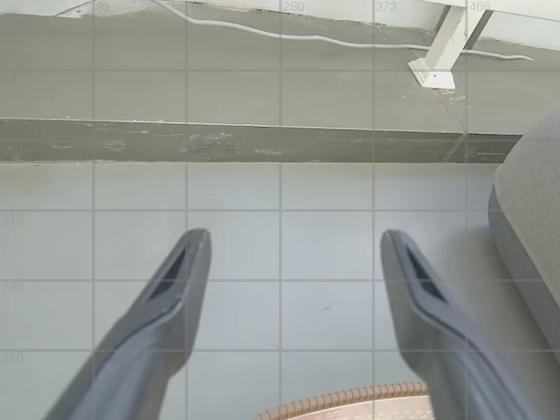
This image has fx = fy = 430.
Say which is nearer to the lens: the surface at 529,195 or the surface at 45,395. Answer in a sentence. The surface at 45,395 sits closer.
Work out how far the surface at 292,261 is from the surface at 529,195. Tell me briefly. Straight line: 29.9cm.
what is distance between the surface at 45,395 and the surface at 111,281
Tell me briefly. 13.5cm or so.
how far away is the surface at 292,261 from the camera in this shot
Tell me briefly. 56.1cm, roughly.
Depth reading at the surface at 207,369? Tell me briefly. 45.3cm or so.
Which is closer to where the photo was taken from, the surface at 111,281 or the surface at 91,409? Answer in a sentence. The surface at 91,409 is closer to the camera.
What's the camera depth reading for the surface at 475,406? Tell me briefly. Somewhere near 6.4cm.
